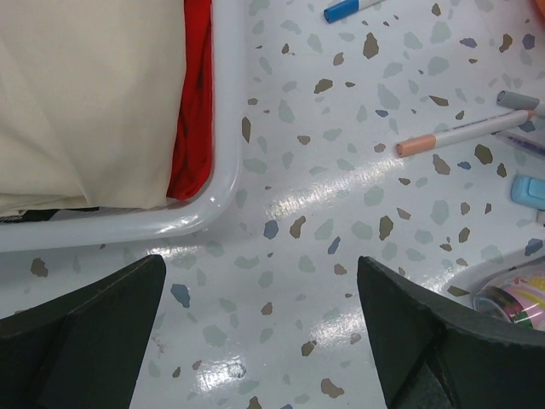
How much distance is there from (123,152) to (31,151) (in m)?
0.04

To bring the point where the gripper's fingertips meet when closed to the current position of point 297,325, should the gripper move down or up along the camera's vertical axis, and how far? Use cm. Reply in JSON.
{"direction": "down", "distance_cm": 7.0}

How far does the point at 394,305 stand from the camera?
0.10m

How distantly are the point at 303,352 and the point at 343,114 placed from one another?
0.20 meters

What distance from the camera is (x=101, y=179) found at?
0.517 feet

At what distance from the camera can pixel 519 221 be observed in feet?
0.93

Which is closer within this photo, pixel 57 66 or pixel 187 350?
pixel 57 66

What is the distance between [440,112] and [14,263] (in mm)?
381

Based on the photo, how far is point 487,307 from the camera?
249 mm

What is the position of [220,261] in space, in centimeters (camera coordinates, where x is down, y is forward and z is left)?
(4.4, 27.1, 4.7)

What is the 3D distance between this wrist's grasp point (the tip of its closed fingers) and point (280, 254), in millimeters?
126

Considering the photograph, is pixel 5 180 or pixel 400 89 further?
pixel 400 89

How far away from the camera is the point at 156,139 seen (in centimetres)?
17.9

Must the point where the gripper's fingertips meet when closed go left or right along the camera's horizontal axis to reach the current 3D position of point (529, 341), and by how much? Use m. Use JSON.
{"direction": "right", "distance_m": 0.053}

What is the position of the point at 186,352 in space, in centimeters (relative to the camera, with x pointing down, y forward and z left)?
(11.5, 26.1, 7.2)

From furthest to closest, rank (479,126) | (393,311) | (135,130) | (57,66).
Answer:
(479,126) → (135,130) → (57,66) → (393,311)

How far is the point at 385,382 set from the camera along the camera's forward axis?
0.11 meters

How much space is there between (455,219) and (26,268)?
35.7cm

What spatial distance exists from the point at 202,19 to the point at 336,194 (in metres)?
0.16

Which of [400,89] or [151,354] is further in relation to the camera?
[400,89]

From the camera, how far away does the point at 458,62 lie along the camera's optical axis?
0.983 feet

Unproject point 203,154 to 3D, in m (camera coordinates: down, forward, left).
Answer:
(-0.032, 0.201, 0.045)

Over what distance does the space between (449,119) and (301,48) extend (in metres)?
0.15

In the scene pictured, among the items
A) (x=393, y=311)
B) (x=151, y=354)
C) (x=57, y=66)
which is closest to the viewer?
(x=393, y=311)

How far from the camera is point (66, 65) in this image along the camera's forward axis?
147 millimetres

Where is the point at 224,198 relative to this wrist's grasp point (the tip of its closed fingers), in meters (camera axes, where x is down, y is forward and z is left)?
(-0.029, 0.026, 0.020)

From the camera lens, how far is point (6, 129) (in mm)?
150
